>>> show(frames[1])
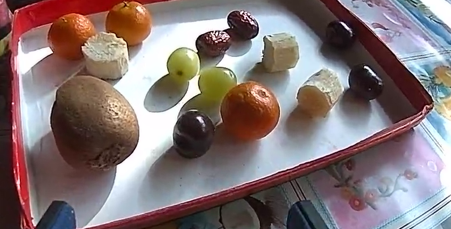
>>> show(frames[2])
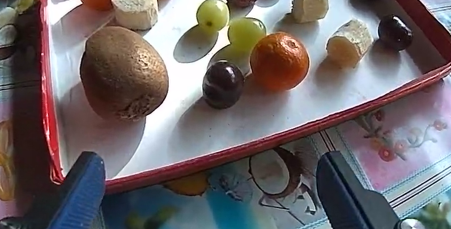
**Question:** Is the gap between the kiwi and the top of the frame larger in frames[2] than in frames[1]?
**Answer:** no

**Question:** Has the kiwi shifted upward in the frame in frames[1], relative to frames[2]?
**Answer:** no

